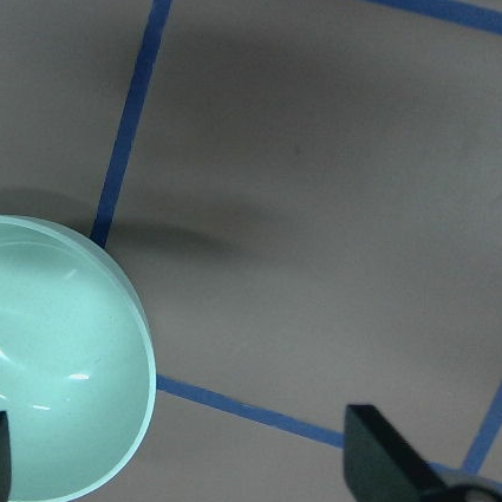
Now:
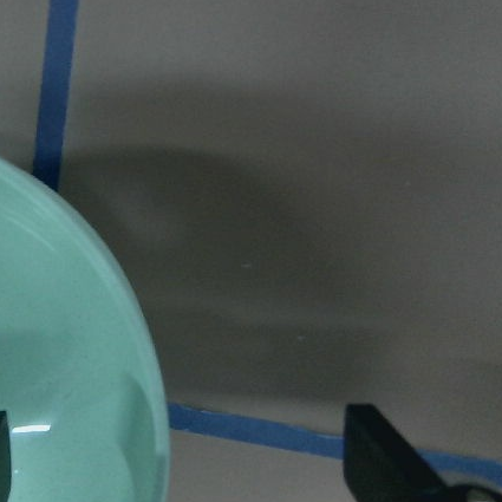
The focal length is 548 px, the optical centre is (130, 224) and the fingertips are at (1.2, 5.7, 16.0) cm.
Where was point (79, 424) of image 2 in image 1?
[103, 378]
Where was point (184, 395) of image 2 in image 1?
[166, 370]
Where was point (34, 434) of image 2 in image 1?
[77, 380]
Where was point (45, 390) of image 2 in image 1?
[86, 356]
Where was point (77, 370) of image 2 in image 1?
[105, 347]
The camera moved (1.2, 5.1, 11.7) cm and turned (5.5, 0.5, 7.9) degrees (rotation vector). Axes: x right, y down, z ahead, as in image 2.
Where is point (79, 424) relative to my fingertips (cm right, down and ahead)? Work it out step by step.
Match in image 1: (103, 378)
Lens distortion: small
Corrected for the turn = (103, 378) rotated by (-5.5, -0.5, -7.9) degrees = (123, 439)
Parallax in x = 123 - 79 = 44 px
Pixels from centre = 123 - 130 = -7 px
Depth = (focal length · move right - pixels from centre · move ahead) / parallax = (548 · 1.2 - (-7) · 11.7) / 44 = (657.6 - (-81.9)) / 44 = 739.5 / 44 = 16.8 cm
Right of the camera = (x - centre x) · depth / focal length = (79 - 130) · 16.8 / 548 = -1.6 cm
Down from the camera = (y - centre y) · depth / focal length = (424 - 224) · 16.8 / 548 = 6.1 cm
Offset = (right, down, depth) - fingertips = (-1.6, 6.1, 16.8) - (1.2, 5.7, 16.0) = (-2.8, 0.4, 0.8) cm
Is that point where the fingertips would close? maybe
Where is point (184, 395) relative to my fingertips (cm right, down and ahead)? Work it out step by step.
Match in image 1: (166, 370)
Lens distortion: small, but the point shifts too little to triangulate reliably
Estimated depth ≈ 19.2 cm
Right of the camera = (x - centre x) · depth / focal length = (184 - 130) · 19.2 / 548 = 1.9 cm
Down from the camera = (y - centre y) · depth / focal length = (395 - 224) · 19.2 / 548 = 6.0 cm
Offset = (right, down, depth) - fingertips = (1.9, 6.0, 19.2) - (1.2, 5.7, 16.0) = (0.7, 0.3, 3.2) cm
Is that point where the fingertips would close? no
